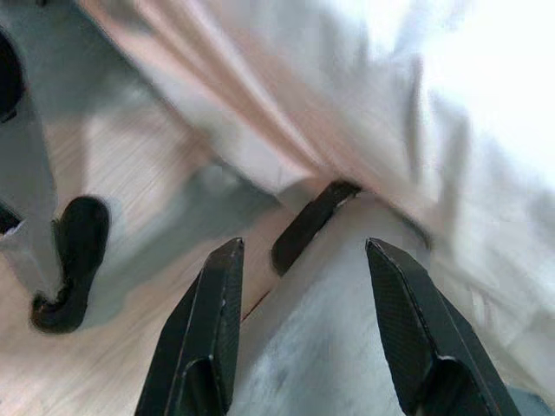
Question: Am I right that the surface at column 462, row 368 is closer to the camera than the surface at column 81, row 183, or not? Reply YES or NO.
Answer: YES

Question: Am I right that the surface at column 121, row 280 is closer to the camera than the surface at column 244, row 29, or not? Reply YES or NO.
Answer: NO

Question: Am I right that the surface at column 192, row 333 is closer to the camera than the surface at column 310, row 95, or not? Reply YES or NO.
Answer: YES

Question: Camera distance of the surface at column 272, row 107 (millimetres)? A rough figure will do.
Answer: ~208 millimeters

